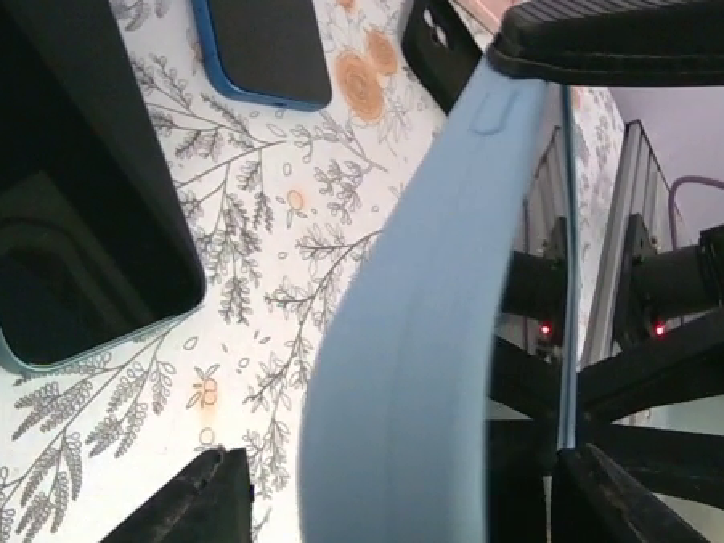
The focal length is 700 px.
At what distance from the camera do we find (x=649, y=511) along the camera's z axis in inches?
2.78

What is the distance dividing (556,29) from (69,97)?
165mm

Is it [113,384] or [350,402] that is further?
[113,384]

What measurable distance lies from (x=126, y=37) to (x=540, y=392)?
193mm

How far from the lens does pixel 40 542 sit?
18.2cm

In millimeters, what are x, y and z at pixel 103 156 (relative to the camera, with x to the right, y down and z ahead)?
(-79, -35, 215)

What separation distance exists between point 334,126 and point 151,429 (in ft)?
0.57

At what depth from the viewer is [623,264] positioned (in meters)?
0.64

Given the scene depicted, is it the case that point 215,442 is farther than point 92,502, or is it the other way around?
point 215,442

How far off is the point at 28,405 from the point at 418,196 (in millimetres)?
159

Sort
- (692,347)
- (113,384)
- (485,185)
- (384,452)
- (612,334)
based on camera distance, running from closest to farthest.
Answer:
1. (384,452)
2. (485,185)
3. (692,347)
4. (113,384)
5. (612,334)

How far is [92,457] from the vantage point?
19.8cm

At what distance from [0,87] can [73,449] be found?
0.333ft

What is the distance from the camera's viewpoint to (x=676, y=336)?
16.0 centimetres

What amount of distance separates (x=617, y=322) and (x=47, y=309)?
506 millimetres

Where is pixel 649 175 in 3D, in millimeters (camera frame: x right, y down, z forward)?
(356, -118, 838)

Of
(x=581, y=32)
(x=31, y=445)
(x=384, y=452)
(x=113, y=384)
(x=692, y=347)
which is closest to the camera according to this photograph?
(x=384, y=452)

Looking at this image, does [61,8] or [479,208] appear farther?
[61,8]

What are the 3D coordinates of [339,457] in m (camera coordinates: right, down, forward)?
(-0.001, 0.012, 0.046)

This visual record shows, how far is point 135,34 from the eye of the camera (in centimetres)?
24.8

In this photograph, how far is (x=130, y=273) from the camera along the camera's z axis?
0.701ft

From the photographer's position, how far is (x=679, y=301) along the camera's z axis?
615mm

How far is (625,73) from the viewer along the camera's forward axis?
0.09m
